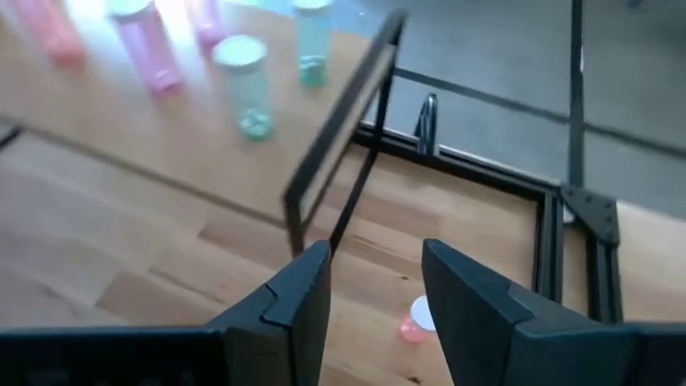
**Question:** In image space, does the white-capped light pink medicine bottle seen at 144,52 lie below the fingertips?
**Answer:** no

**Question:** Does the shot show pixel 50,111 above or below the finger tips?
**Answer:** above

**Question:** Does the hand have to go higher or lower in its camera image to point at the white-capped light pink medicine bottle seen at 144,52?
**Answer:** up

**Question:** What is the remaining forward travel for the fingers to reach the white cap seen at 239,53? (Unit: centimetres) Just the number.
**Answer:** 10.8

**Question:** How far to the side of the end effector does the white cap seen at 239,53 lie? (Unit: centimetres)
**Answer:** left by 7.1

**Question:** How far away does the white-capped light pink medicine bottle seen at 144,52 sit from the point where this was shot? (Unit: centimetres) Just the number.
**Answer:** 22.8

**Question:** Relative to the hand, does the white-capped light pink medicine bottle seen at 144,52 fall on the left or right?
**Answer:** left

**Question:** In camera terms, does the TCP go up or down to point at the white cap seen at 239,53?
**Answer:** up

